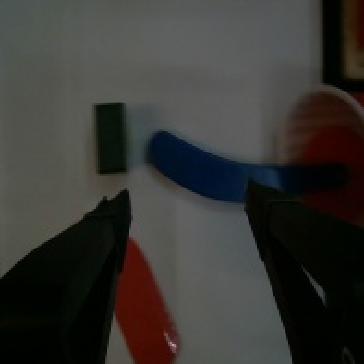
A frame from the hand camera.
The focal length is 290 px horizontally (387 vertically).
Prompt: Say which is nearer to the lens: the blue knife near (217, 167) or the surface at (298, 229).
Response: Should be the surface at (298, 229).

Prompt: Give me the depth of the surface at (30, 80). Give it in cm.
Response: 22.3 cm or so.

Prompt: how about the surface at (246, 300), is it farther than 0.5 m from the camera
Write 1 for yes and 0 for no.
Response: 0

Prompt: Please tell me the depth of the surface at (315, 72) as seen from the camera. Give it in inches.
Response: 9.5 in.

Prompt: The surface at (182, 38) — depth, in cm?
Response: About 23.1 cm.

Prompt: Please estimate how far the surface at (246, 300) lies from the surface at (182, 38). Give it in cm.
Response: 17.2 cm

